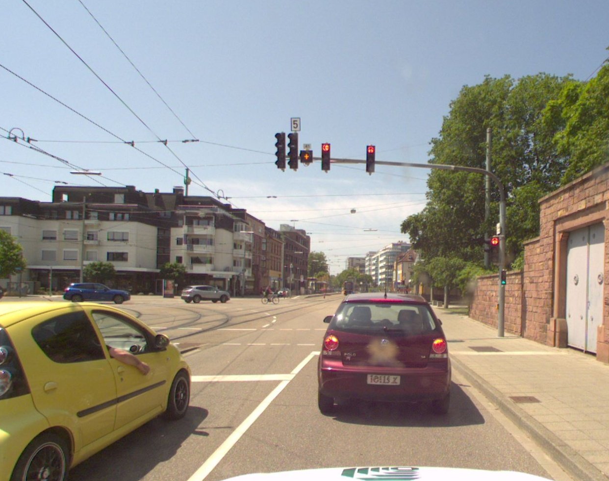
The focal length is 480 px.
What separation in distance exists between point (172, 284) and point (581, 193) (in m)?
59.5

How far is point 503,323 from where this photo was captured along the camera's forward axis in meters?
14.1

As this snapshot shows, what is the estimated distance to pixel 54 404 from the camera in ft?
11.8

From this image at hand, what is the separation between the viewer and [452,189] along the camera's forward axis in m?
23.5

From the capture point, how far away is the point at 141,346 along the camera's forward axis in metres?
5.23

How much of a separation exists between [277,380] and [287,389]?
0.76 m

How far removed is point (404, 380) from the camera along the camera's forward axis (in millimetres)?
5234

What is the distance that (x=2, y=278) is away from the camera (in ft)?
197

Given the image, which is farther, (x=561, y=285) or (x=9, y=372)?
(x=561, y=285)

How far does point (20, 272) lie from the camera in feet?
197

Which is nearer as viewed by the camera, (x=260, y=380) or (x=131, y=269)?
(x=260, y=380)

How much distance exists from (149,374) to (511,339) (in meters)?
11.3

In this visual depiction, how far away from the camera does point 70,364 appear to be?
12.8 feet

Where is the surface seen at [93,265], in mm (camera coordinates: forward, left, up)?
(64707, 26009, -3364)

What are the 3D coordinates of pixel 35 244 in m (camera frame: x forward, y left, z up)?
(72.07, 36.29, -0.89)

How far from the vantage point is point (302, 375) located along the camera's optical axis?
26.5ft

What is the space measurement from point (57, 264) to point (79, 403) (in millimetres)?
73963

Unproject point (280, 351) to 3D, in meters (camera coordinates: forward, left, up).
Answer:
(11.23, 0.50, -2.60)

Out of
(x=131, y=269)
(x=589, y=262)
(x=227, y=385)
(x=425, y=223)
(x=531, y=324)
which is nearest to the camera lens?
(x=227, y=385)

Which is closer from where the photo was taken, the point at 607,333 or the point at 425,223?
the point at 607,333

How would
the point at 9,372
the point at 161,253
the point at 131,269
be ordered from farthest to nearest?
1. the point at 161,253
2. the point at 131,269
3. the point at 9,372

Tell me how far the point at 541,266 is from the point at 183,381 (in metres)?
10.3

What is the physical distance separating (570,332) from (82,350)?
1065 centimetres
